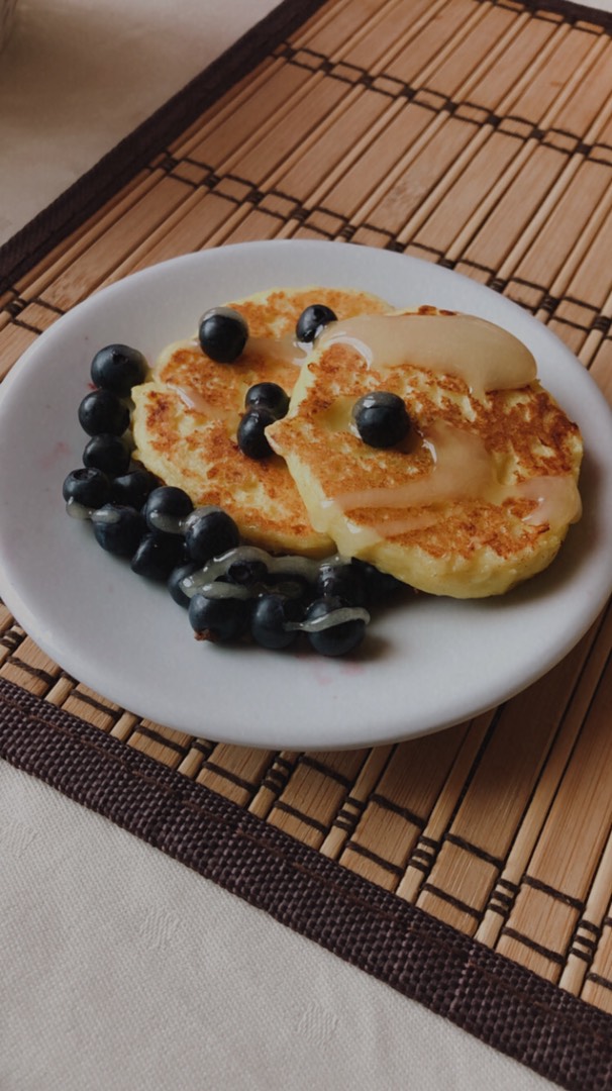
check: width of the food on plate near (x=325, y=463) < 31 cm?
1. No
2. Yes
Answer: 2. Yes
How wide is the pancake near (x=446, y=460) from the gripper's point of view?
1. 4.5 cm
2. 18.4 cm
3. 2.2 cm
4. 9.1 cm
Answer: 4. 9.1 cm
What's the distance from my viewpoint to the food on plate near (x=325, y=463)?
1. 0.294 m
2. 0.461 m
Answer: 2. 0.461 m
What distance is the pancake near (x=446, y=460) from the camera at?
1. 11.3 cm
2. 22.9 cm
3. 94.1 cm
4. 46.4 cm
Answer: 4. 46.4 cm
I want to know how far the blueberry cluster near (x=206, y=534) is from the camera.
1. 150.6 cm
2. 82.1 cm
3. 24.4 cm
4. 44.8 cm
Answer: 4. 44.8 cm
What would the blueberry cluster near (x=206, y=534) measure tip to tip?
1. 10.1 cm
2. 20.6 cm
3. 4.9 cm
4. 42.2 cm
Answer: 1. 10.1 cm
